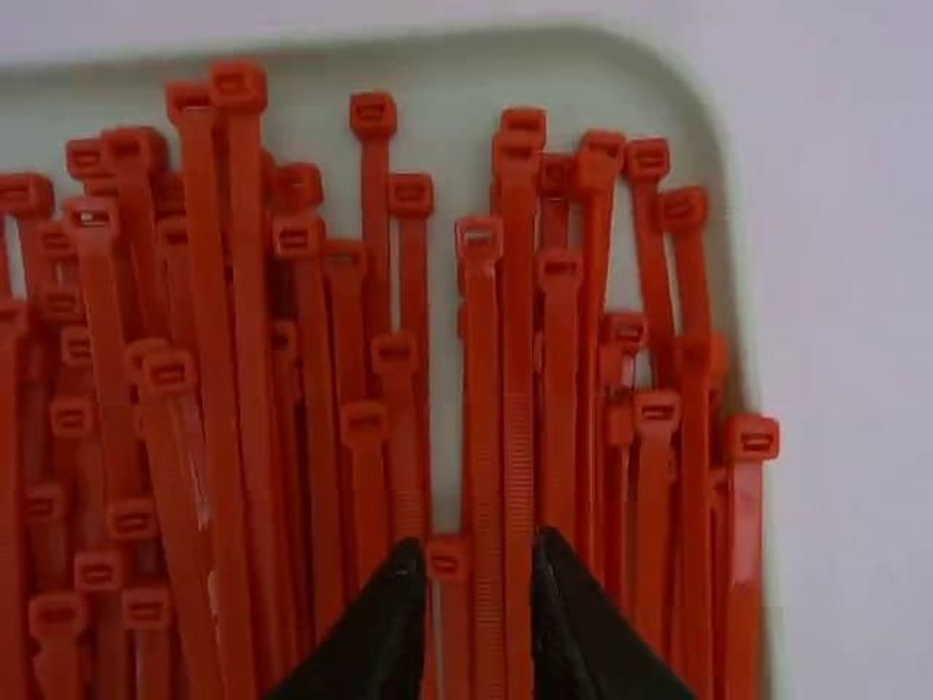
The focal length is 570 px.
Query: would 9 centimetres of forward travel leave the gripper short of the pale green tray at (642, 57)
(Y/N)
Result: N
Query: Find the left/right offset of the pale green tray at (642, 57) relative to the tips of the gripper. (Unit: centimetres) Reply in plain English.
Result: For the pale green tray at (642, 57): 3.4 centimetres right.
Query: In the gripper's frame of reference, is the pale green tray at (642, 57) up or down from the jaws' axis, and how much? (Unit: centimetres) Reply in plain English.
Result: The up/down offset of the pale green tray at (642, 57) from the tool axis, in the tool frame, is 7.7 centimetres up.
